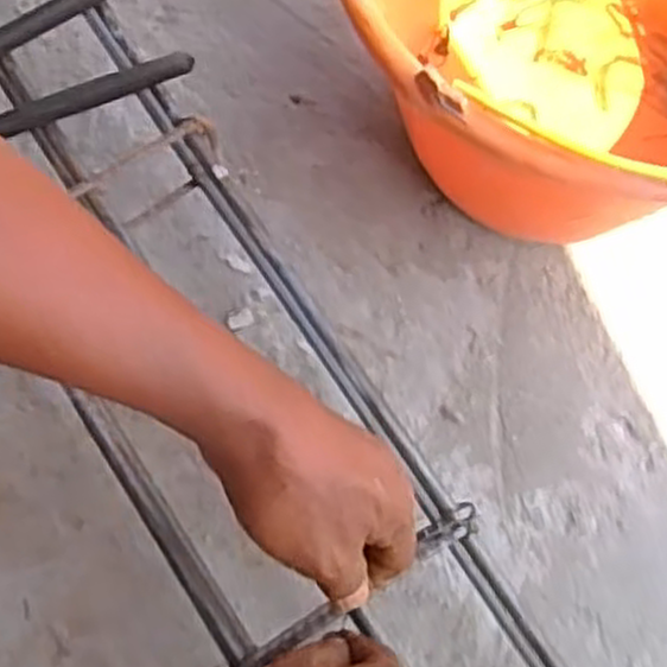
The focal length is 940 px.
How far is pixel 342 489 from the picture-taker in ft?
1.236

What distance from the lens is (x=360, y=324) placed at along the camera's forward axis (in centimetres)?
62.9

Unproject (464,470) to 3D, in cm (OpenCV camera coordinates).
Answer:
(8.4, 8.7, 60.8)

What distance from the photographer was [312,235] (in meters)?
0.645

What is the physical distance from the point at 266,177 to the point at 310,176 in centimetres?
3.1

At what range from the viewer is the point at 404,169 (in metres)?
0.654

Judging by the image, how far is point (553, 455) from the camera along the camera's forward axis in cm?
61.1

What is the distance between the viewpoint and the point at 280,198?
65.5 centimetres

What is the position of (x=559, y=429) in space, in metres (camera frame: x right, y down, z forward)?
(0.147, 0.061, 0.614)

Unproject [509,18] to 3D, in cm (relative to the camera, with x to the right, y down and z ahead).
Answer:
(12.9, -23.1, 67.3)

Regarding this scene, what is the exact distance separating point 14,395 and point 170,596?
16.7 cm

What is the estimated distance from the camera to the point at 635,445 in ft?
1.998

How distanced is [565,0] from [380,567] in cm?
45.1

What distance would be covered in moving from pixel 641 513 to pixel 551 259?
175 millimetres

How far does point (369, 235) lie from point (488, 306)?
94mm

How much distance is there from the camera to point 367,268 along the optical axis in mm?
638

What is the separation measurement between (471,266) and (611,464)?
158mm

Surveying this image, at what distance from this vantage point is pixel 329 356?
19.53 inches
